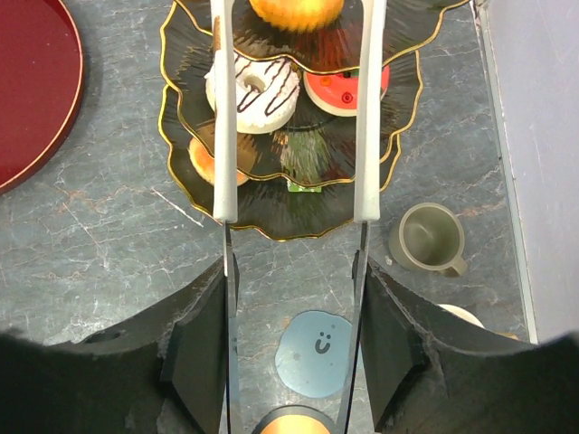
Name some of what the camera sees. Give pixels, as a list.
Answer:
- orange cake (297, 11)

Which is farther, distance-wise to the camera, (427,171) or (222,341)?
(427,171)

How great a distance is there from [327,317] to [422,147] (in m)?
0.226

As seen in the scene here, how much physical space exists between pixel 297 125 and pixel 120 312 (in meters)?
0.251

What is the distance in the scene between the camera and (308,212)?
15.87 inches

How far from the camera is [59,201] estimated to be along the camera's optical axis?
40.5 cm

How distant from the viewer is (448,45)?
0.490m

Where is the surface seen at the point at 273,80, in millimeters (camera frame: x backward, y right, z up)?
(-291, -11, 101)

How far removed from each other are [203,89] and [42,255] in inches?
9.66

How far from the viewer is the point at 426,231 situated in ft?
1.362

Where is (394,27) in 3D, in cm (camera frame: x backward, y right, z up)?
(-18.9, 5.2, 9.2)

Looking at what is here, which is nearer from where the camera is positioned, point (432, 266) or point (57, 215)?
point (432, 266)

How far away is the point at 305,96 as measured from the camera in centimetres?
30.9

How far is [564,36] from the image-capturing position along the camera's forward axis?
16.35 inches

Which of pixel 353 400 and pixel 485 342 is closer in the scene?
pixel 485 342

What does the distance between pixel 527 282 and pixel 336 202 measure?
0.238 meters

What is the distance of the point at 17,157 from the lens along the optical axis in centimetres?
40.8

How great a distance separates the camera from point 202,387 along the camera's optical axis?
0.092 m
